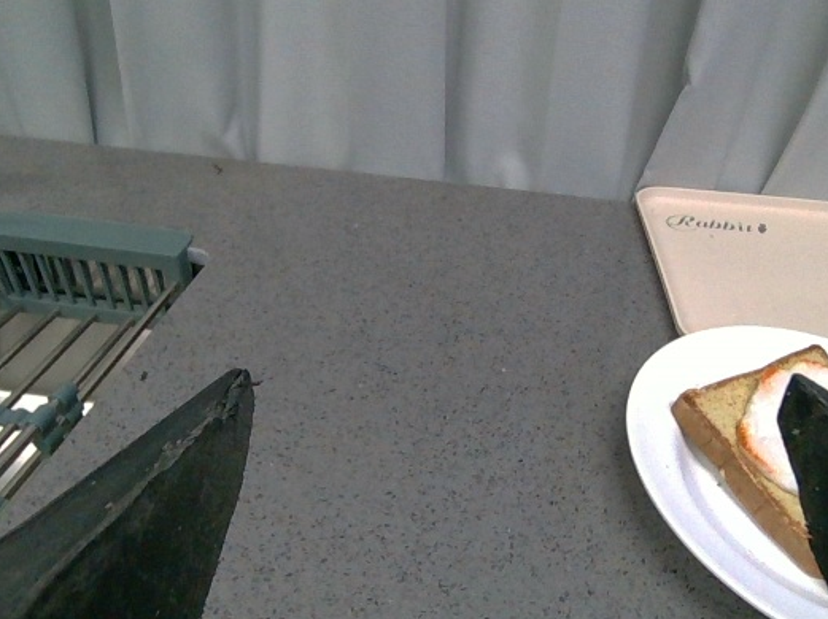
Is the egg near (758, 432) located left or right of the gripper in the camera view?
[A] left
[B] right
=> B
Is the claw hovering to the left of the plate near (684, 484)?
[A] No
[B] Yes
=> B
